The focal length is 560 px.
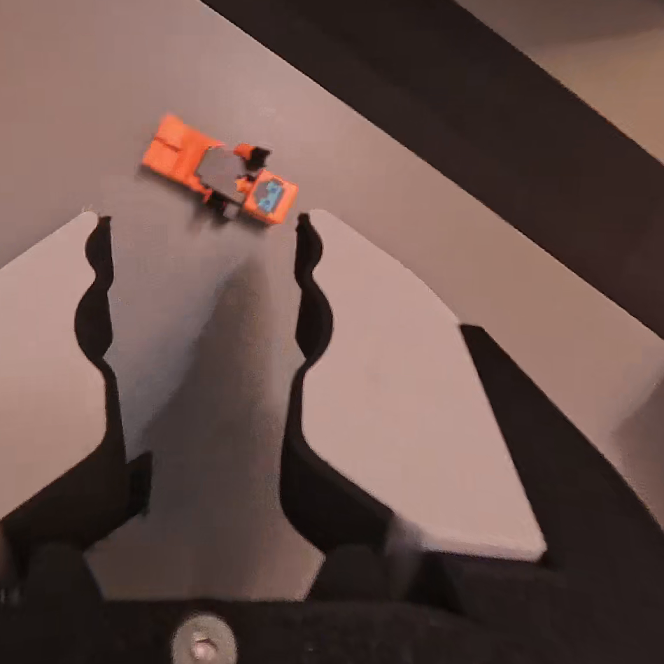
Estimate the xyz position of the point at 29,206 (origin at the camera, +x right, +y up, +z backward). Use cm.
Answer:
(-8.9, 3.7, -14.5)

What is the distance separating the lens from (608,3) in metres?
0.198

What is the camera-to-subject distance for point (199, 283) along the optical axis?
0.544ft

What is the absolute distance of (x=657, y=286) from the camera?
0.219 m

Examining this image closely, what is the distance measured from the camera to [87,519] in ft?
0.231

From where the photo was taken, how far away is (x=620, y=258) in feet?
0.698

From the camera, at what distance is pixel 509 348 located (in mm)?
204

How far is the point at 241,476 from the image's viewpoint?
17.9cm

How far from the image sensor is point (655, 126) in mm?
210

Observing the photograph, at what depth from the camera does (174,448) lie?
0.560ft
